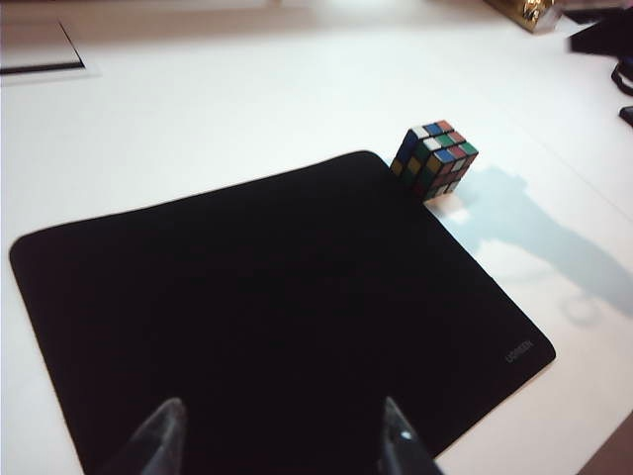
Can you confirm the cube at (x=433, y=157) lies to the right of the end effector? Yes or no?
yes
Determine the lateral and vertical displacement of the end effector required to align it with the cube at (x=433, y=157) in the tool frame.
right: 4.5 in, down: 2.7 in
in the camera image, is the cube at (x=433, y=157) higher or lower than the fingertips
higher
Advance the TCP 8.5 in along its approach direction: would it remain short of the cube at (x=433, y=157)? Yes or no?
yes
